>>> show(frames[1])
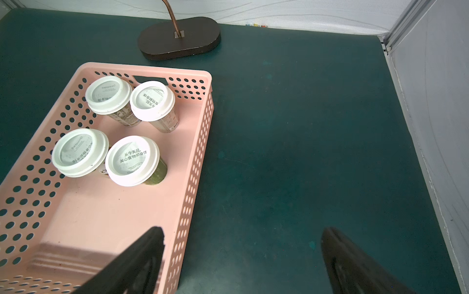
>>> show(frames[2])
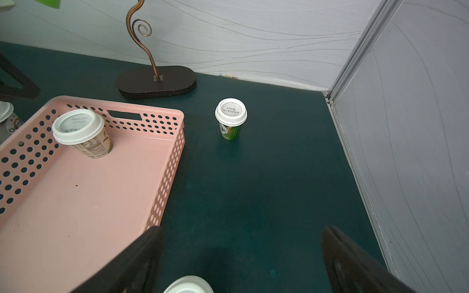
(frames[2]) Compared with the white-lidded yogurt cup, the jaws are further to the right in the image.
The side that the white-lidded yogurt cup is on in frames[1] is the left.
